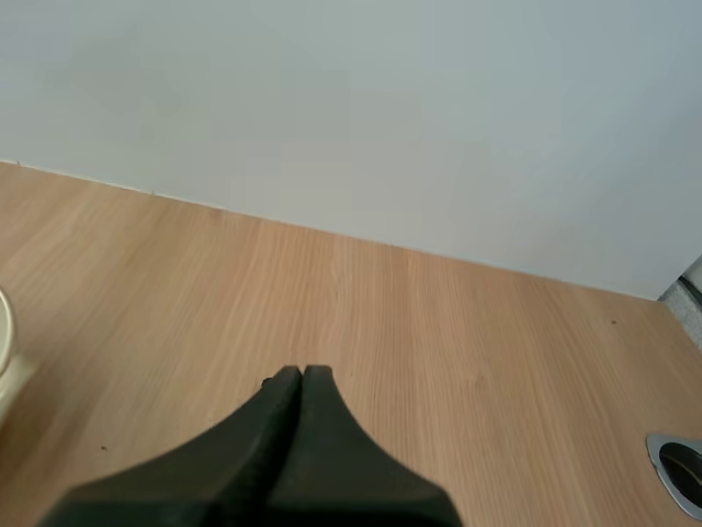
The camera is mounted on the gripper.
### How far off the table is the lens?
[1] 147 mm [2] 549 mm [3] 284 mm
[3]

